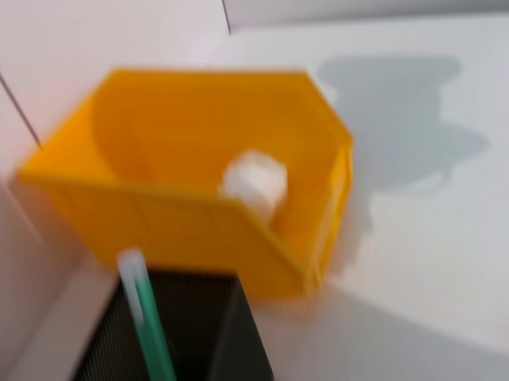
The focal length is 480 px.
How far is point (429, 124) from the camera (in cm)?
45.0
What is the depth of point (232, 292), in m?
0.243
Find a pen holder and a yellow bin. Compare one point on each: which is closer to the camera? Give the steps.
Pen holder: at (212, 337), depth ≈ 24.2 cm
Yellow bin: at (131, 168), depth ≈ 43.3 cm
Depths: 24.2 < 43.3
Answer: pen holder
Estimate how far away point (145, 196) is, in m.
0.303
